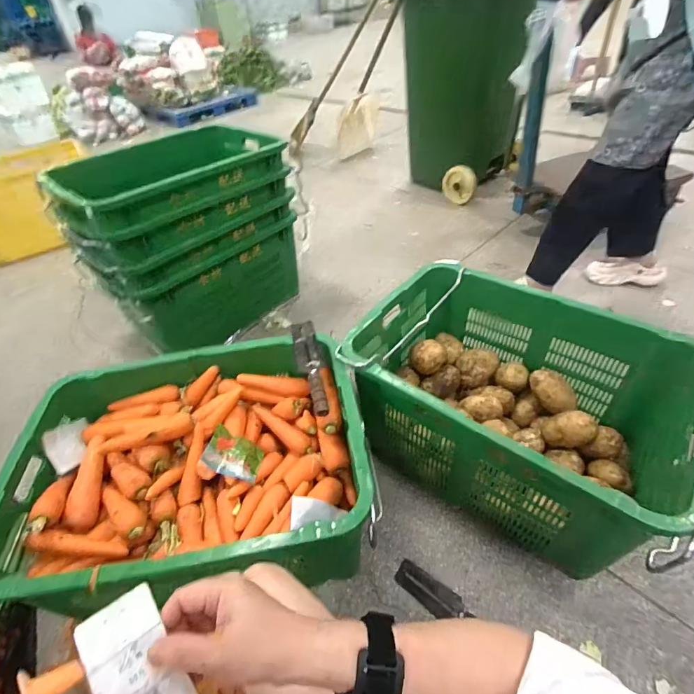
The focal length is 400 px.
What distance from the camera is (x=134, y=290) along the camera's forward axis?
1.175 meters

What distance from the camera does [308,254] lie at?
1.968 metres

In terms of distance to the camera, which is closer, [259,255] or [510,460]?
[510,460]

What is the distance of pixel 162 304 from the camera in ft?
4.143

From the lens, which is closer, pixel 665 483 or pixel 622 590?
pixel 665 483

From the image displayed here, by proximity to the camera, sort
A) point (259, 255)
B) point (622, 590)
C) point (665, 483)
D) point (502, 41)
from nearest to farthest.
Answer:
point (665, 483) → point (622, 590) → point (259, 255) → point (502, 41)

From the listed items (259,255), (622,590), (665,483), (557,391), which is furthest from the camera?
(259,255)

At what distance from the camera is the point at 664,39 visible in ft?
3.222

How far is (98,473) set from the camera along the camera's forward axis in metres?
0.830

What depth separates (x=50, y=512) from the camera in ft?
2.481

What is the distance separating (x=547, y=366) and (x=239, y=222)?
103.8 cm

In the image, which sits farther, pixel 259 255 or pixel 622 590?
pixel 259 255

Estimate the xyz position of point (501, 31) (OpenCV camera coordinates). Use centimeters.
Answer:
(68.7, -140.9, 179.8)

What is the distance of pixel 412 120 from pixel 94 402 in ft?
7.129

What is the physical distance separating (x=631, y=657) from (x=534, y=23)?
1800mm

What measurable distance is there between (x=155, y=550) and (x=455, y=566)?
64.1 cm

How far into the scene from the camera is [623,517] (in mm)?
658

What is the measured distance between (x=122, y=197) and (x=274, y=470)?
2.662 feet

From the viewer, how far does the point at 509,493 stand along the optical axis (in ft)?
2.742

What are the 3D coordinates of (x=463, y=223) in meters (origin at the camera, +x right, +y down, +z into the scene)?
(0.576, -0.614, 2.012)

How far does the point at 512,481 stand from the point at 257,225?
108.7 cm

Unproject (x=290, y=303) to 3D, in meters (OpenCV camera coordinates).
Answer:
(-0.234, -0.181, 1.659)

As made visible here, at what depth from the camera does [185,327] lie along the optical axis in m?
1.376
